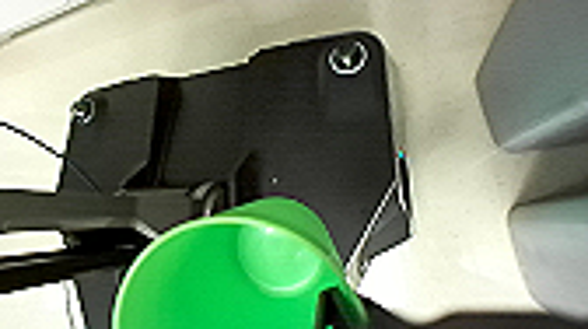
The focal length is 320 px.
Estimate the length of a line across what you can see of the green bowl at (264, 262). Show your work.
True size ≈ 8.3 cm
Edge pixels: (134, 262), (341, 262)
Apparent size = 341 - 134 = 207 px
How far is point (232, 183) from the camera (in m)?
0.447
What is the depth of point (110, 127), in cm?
61.8
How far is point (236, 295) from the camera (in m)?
0.175
